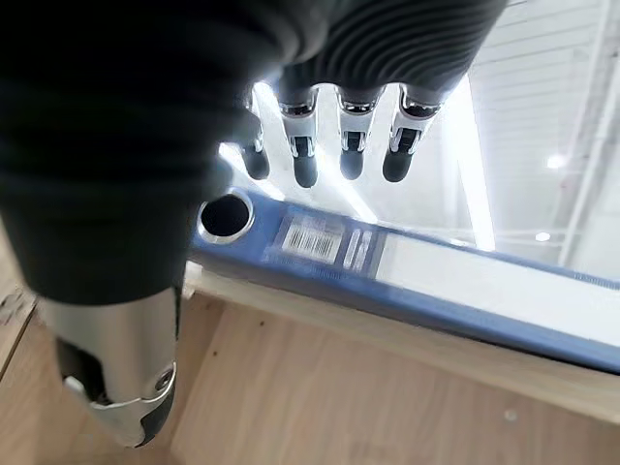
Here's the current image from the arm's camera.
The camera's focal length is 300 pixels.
distance from camera to pixel (321, 63): 8.1 cm
distance from camera to pixel (170, 237): 6.4 cm
distance from camera to pixel (335, 241): 20.7 cm
distance from camera to pixel (120, 286): 6.4 cm
distance from camera to pixel (146, 233): 6.0 cm
distance from camera to pixel (439, 62): 8.3 cm
measured depth of pixel (117, 301): 6.5 cm
measured distance pixel (146, 233) to pixel (321, 63): 6.2 cm
